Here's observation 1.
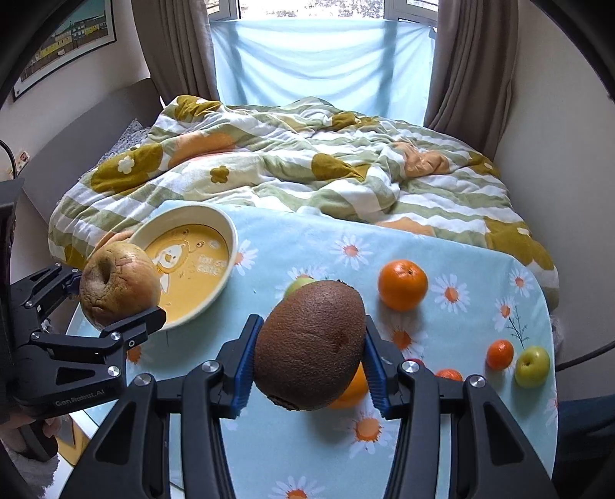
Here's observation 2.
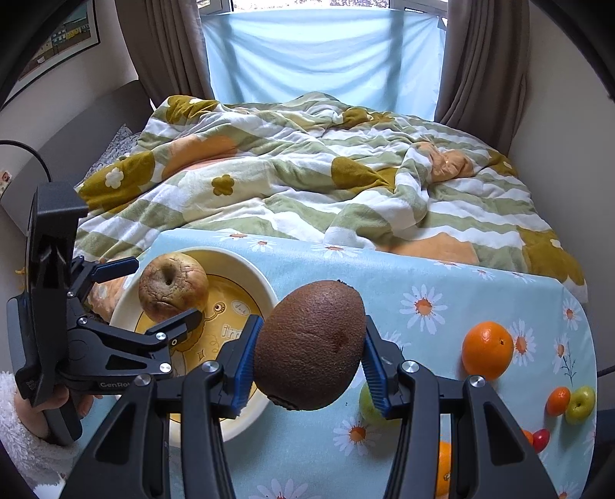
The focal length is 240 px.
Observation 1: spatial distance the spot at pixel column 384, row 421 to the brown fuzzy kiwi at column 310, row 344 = 17cm
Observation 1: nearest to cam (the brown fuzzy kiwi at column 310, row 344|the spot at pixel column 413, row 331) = the brown fuzzy kiwi at column 310, row 344
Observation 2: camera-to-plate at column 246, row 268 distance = 22cm
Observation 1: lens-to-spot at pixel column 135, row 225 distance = 62cm
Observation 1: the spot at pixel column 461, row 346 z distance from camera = 22cm
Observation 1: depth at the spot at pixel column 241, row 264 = 30cm
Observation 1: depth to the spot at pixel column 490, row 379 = 19cm
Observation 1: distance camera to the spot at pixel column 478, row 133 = 92cm
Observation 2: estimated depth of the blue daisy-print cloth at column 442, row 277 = 24cm
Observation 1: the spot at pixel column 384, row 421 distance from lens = 19cm
